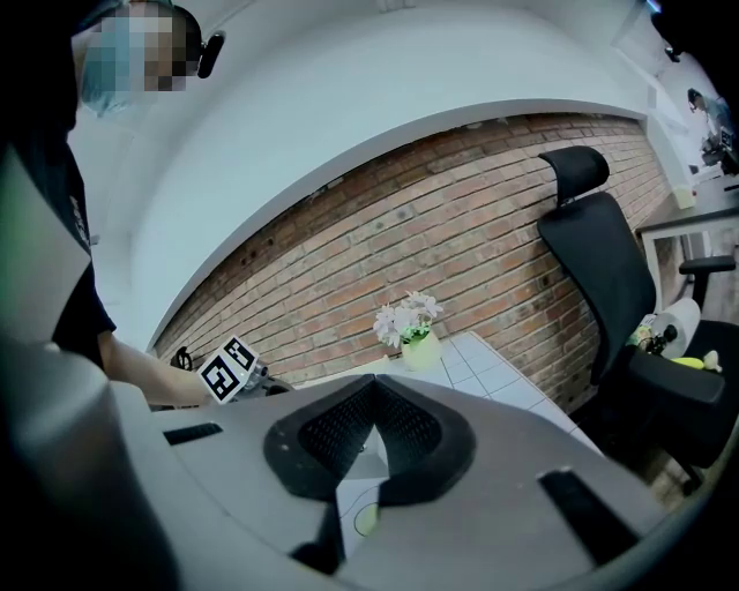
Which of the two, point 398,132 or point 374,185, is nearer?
point 398,132

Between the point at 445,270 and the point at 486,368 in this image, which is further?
the point at 445,270

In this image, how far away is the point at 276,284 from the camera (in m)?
0.700

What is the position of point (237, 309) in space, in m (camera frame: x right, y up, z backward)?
(-0.693, -0.089, -0.771)

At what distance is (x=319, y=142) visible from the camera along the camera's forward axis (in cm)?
47.4

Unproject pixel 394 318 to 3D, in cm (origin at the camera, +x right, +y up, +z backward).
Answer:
(6.0, -6.7, -45.2)

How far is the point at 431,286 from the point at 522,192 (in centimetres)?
50.7

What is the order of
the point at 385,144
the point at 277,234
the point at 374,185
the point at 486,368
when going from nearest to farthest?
1. the point at 486,368
2. the point at 385,144
3. the point at 374,185
4. the point at 277,234

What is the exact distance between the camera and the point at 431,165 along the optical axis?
1.757 ft

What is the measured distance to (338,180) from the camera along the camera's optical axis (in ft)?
2.010

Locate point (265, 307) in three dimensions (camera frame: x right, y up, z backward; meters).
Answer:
(-0.485, -0.068, -0.722)

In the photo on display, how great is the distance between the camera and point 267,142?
51.3 centimetres

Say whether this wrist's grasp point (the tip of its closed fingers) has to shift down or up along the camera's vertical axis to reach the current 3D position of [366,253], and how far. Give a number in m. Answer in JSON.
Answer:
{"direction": "up", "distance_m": 0.192}

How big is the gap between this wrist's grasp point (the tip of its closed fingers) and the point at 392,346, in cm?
52.2

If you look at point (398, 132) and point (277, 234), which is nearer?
point (398, 132)

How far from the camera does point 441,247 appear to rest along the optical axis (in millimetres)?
549

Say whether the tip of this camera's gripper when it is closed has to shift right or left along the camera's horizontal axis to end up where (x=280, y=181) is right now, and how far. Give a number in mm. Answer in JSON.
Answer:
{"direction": "left", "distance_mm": 314}

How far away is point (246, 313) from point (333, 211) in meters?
0.640

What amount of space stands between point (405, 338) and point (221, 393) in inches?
15.97

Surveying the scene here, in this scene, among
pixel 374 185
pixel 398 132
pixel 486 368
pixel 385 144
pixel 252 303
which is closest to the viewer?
pixel 486 368

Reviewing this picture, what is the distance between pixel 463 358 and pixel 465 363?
2.6 cm

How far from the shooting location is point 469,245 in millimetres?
528

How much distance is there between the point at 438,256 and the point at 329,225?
412 mm

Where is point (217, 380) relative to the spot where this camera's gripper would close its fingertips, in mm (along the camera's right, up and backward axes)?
(-215, -74, -81)

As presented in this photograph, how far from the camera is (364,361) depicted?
2.066 ft

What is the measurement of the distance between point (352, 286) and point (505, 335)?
56.9 cm

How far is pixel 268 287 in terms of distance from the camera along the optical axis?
2.335 ft
